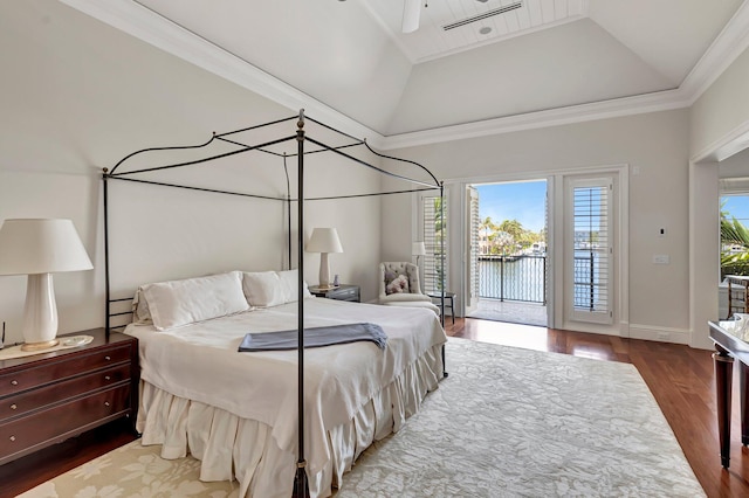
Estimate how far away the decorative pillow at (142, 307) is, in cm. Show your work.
Endpoints: (141, 286), (142, 323)
Physical size ~ 29.7 cm
Size in pixels = sqrt((142 - 141)**2 + (323 - 286)**2) = 37 px
Focal length ~ 360 px
Depth = focal length * physical size / size in pixels = 360 * 29.7 / 37 = 289.0 cm
